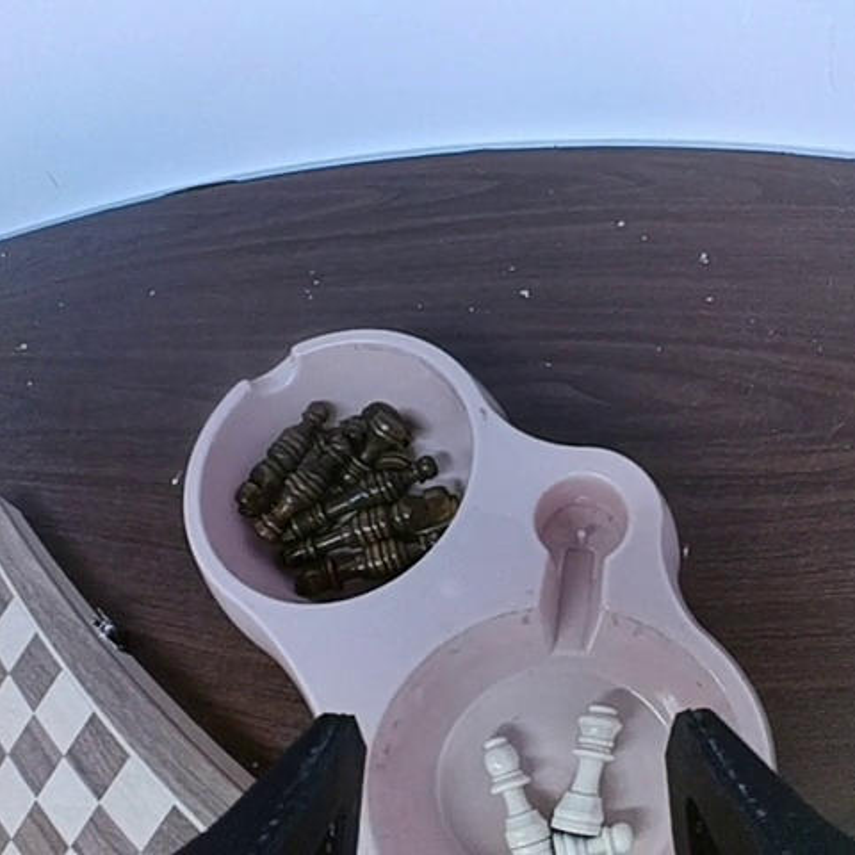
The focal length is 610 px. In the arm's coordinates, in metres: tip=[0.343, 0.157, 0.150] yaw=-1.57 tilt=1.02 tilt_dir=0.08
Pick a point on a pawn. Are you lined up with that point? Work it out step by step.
Pawn: pixel (526, 829)
Where the gripper would land if lowered straight down: (560, 767)
Offset right in the picture ≈ -0.011 m
Offset up in the picture ≈ -0.023 m
Picture right, in the arm's axes = (cos(yaw), sin(yaw)) = (cos(-1.57), sin(-1.57)) = (0.001, -1.000)
Picture up, in the arm's axes = (-sin(yaw), cos(yaw)) = (1.000, 0.001)
Move = offset right × picture right + offset up × picture up = -0.011 × (0.001, -1.000) + (-0.023) × (1.000, 0.001) = (-0.023, 0.011) m
Goal = tip + move = (0.343, 0.157) + (-0.023, 0.011) = (0.320, 0.168) m
Distance to move = √((-0.023)² + 0.011²) = 0.025 m
Lined up (within 0.02 m)? 0.025 ≥ 0.02, so no
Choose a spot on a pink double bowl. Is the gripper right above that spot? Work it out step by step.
Pink double bowl: pixel (542, 610)
Where the gripper would land if lowered straight down: (560, 767)
Offset right in the picture ≈ -0.002 m
Offset up in the picture ≈ 0.053 m
Picture right, in the arm's axes = (cos(yaw), sin(yaw)) = (cos(-1.57), sin(-1.57)) = (0.001, -1.000)
Picture up, in the arm's axes = (-sin(yaw), cos(yaw)) = (1.000, 0.001)
Move = offset right × picture right + offset up × picture up = -0.002 × (0.001, -1.000) + 0.053 × (1.000, 0.001) = (0.053, 0.002) m
Goal = tip + move = (0.343, 0.157) + (0.053, 0.002) = (0.396, 0.159) m
Distance to move = √(0.053² + 0.002²) = 0.053 m
Lined up (within 0.02 m)? 0.053 ≥ 0.02, so no
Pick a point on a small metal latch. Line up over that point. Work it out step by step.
Small metal latch: pixel (102, 624)
Where the gripper would land if lowered straight down: (560, 767)
Offset right in the picture ≈ -0.220 m
Offset up in the picture ≈ 0.048 m
Picture right, in the arm's axes = (cos(yaw), sin(yaw)) = (cos(-1.57), sin(-1.57)) = (0.001, -1.000)
Picture up, in the arm's axes = (-sin(yaw), cos(yaw)) = (1.000, 0.001)
Move = offset right × picture right + offset up × picture up = -0.220 × (0.001, -1.000) + 0.048 × (1.000, 0.001) = (0.048, 0.220) m
Goal = tip + move = (0.343, 0.157) + (0.048, 0.220) = (0.391, 0.377) m
Distance to move = √(0.048² + 0.220²) = 0.225 m
Lined up already (within 0.02 m)? 0.225 ≥ 0.02, so no
